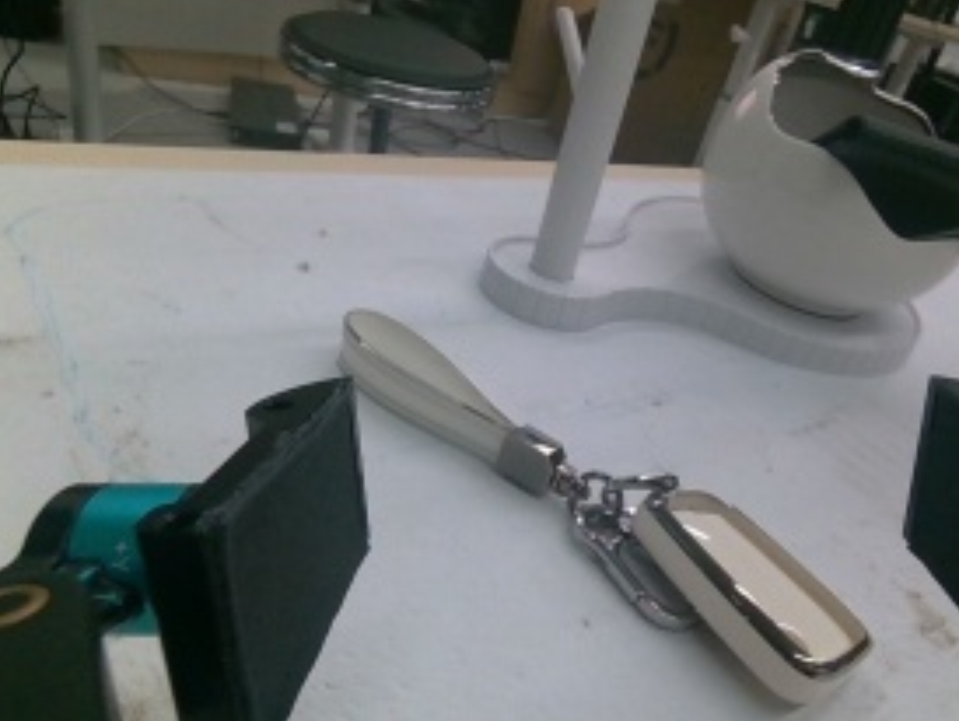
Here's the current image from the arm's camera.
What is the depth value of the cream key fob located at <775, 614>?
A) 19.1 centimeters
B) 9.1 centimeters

A) 19.1 centimeters

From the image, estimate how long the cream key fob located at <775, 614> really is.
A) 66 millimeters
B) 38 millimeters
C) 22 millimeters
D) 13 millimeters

A) 66 millimeters

